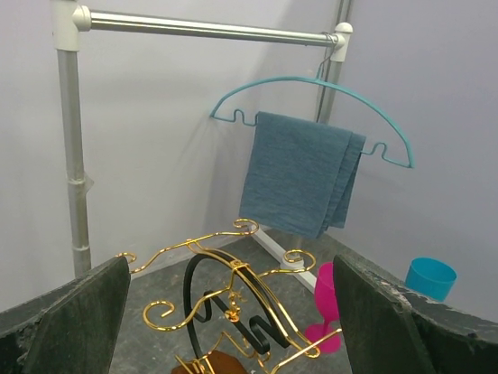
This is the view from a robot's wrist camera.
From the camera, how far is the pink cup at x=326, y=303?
24.9 inches.
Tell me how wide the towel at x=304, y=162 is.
8.5 inches.
